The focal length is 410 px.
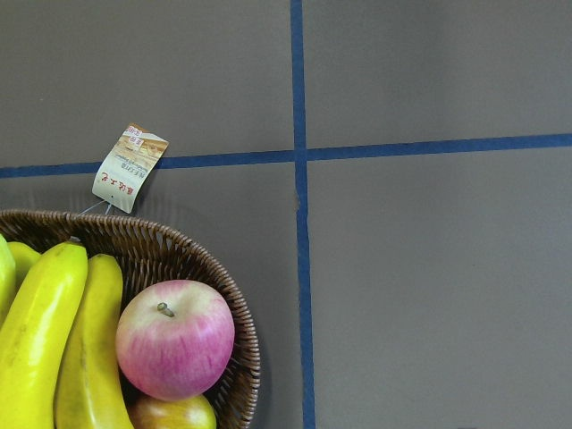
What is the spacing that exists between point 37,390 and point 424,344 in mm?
278

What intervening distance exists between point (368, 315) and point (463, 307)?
75mm

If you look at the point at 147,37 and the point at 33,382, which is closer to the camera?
the point at 33,382

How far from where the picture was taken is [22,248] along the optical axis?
1.086ft

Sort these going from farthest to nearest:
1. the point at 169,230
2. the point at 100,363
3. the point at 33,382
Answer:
the point at 169,230
the point at 100,363
the point at 33,382

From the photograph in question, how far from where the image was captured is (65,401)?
266 millimetres

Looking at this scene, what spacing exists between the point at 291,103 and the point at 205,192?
0.108m

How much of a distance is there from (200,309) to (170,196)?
0.398 feet

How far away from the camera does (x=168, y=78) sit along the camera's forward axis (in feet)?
1.210

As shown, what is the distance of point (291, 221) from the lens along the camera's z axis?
0.351 meters

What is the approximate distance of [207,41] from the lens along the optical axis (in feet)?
1.198

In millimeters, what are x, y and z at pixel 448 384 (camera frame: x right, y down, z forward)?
(129, 138, 331)

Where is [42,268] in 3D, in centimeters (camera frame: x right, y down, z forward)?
(-16.9, 3.8, 28.5)

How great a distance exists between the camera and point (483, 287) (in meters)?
0.330

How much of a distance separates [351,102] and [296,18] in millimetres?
88

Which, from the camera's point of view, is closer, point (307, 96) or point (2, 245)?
point (2, 245)

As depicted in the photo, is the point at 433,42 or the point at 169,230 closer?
the point at 169,230

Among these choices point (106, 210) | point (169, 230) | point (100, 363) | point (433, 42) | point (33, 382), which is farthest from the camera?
point (106, 210)

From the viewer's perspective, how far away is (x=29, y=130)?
385 mm

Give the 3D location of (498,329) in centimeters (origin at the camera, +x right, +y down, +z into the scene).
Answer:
(16.8, 9.2, 32.8)

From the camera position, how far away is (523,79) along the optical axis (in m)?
0.330

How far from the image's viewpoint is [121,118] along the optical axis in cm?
37.4

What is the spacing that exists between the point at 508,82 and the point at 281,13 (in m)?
0.197
